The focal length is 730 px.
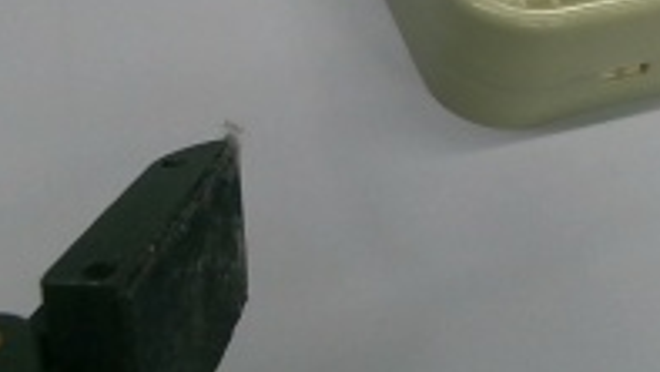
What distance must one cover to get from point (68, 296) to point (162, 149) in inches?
4.16

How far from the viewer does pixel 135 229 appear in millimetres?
79

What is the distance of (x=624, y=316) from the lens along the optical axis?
146 millimetres

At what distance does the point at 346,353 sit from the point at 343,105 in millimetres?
63

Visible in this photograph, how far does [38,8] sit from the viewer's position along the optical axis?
0.20m

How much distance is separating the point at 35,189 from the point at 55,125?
0.02 m

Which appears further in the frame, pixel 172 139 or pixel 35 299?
pixel 172 139

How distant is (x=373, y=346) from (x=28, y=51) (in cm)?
11.6

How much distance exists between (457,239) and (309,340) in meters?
0.04

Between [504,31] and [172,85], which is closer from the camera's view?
[504,31]

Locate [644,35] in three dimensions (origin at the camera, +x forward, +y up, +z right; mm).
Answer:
(160, 35, 73)

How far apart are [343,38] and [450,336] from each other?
0.09 metres

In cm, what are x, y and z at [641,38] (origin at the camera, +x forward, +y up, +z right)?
(16.1, 3.4, 7.3)

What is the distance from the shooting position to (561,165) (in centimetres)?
16.8

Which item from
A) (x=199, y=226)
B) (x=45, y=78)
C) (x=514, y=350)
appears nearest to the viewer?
(x=199, y=226)

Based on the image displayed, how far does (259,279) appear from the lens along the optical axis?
153 millimetres

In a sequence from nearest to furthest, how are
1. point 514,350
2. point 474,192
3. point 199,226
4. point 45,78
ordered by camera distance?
1. point 199,226
2. point 514,350
3. point 474,192
4. point 45,78

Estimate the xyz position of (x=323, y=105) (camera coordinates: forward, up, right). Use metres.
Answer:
(0.179, 0.020, -0.001)

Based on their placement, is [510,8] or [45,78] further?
[45,78]

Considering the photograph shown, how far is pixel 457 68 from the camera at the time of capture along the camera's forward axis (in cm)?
16.6

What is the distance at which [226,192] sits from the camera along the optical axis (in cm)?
9.5

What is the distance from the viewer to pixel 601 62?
16.3 cm

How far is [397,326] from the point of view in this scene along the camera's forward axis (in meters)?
0.15
